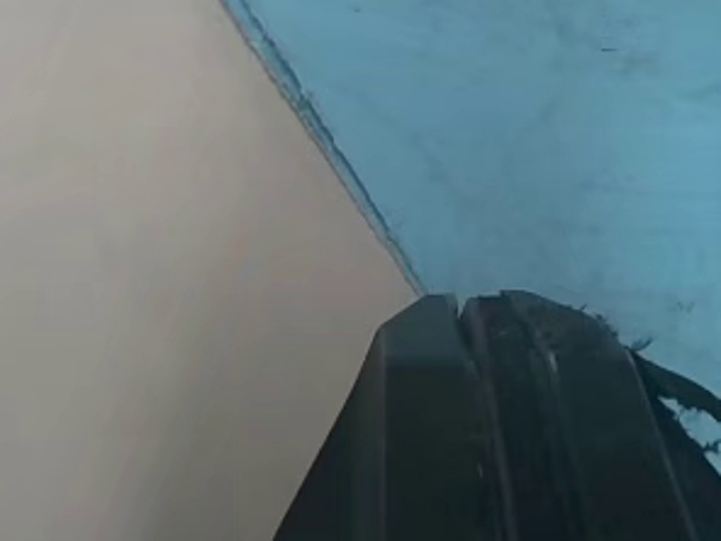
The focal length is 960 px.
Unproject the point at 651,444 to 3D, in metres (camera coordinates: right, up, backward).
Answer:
(0.020, -0.012, -0.065)

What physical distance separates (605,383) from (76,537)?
0.05 metres

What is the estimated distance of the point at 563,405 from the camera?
0.07 m

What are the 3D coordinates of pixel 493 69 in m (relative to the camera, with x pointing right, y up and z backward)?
(0.016, 0.024, -0.113)

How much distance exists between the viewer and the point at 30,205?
0.11 metres

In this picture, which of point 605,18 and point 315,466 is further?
point 605,18

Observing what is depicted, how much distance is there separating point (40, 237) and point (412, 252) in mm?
42

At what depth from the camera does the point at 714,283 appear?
3.93 inches

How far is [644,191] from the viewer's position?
0.10 m

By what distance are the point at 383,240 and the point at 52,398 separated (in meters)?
0.04

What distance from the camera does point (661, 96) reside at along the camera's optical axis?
11.0 cm

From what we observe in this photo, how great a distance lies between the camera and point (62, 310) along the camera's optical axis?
4.12 inches

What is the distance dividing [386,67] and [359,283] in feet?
0.09

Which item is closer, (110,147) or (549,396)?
(549,396)

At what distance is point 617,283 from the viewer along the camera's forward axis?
10.0 cm

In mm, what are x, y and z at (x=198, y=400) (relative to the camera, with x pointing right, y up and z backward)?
(-16, -13, -98)

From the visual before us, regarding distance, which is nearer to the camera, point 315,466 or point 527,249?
point 315,466

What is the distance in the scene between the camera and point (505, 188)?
0.346 ft

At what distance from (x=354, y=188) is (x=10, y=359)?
4.1 cm

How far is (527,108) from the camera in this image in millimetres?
110
